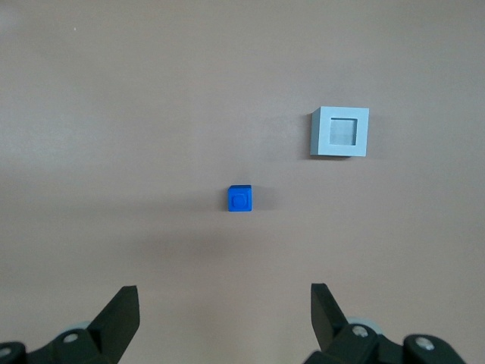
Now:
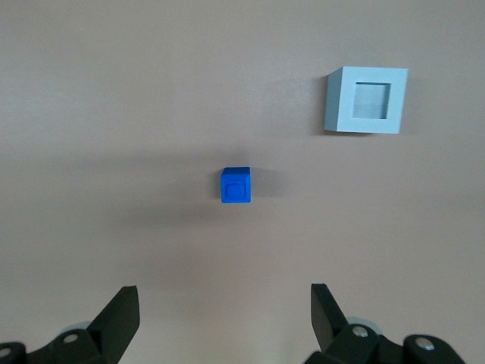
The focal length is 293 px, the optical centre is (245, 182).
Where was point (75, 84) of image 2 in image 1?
[115, 120]
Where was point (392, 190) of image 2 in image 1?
[368, 204]
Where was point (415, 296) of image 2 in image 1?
[394, 297]
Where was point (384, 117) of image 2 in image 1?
[354, 143]
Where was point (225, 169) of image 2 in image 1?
[231, 186]
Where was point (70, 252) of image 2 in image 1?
[99, 257]
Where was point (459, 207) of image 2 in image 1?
[424, 218]
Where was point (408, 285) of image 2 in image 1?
[387, 287]
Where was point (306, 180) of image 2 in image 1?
[297, 196]
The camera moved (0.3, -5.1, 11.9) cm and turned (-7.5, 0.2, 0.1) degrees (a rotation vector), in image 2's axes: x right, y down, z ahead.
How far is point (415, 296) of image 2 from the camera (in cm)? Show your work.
Same point in image 1: (394, 297)
Lens distortion: small
Without the rotation = (394, 297) rotated by (7.5, -0.2, -0.1) degrees = (387, 254)
Shift in y = 254 − 296 = -42 px
Pixels from centre = 254 − 182 = 72 px
Depth = (focal length × move down − pixels from centre × move ahead) / shift = (293 × (-5.1) − 72 × 11.9) / (-42) = (-1494.3 − 856.8) / (-42) = -2351.1 / (-42) = 56.0 cm
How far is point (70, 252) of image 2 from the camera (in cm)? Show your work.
Same point in image 1: (99, 257)
Lens distortion: small
Without the rotation = (99, 257) rotated by (7.5, -0.2, -0.1) degrees = (101, 218)
Shift in y = 218 − 252 = -34 px
Pixels from centre = 218 − 182 = 36 px
Depth = (focal length × move down − pixels from centre × move ahead) / shift = (293 × (-5.1) − 36 × 11.9) / (-34) = (-1494.3 − 428.4) / (-34) = -1922.7 / (-34) = 56.6 cm
